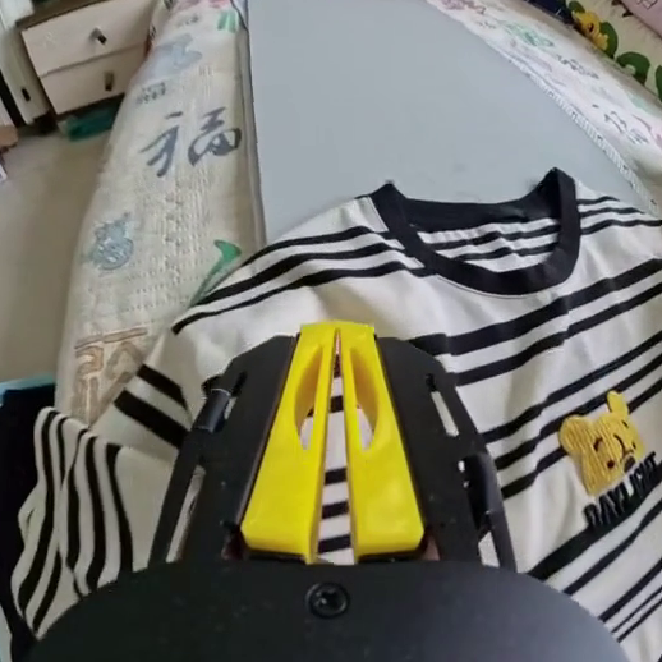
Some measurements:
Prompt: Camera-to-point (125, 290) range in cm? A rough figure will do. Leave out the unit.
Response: 28

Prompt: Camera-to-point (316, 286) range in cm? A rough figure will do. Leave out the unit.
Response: 24

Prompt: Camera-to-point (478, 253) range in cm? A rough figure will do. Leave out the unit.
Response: 27

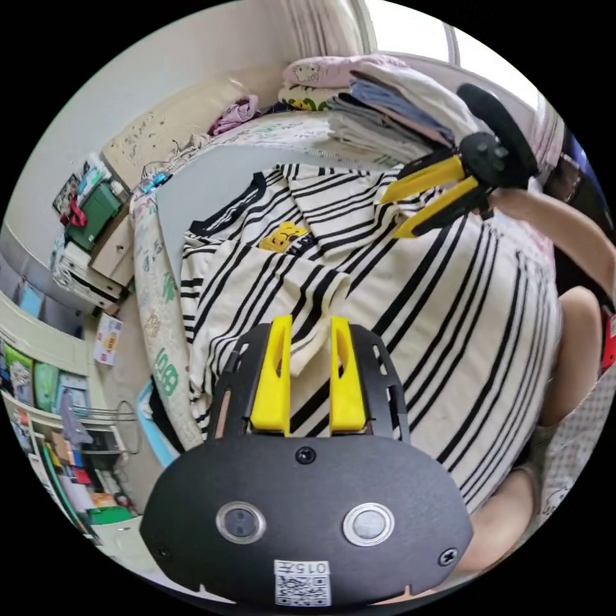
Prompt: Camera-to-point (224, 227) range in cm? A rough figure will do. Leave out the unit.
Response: 33

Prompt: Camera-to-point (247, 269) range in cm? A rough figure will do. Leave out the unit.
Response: 26

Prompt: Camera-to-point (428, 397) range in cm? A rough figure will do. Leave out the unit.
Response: 16

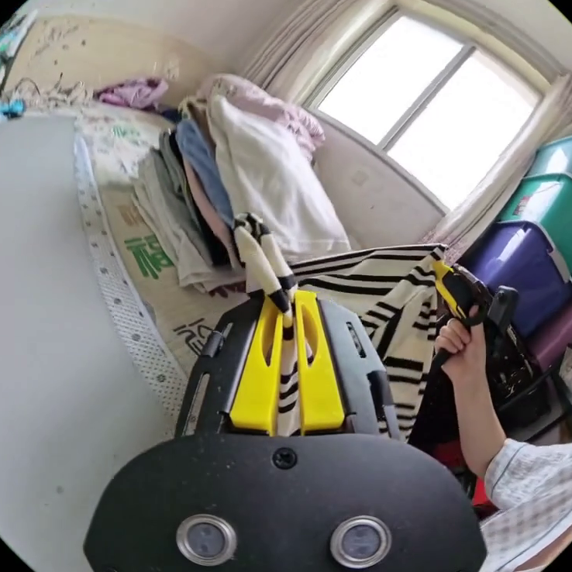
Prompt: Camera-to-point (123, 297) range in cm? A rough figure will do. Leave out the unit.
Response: 29

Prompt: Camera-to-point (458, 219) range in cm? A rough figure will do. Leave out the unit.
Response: 100

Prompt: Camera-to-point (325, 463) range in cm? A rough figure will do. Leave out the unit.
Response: 4

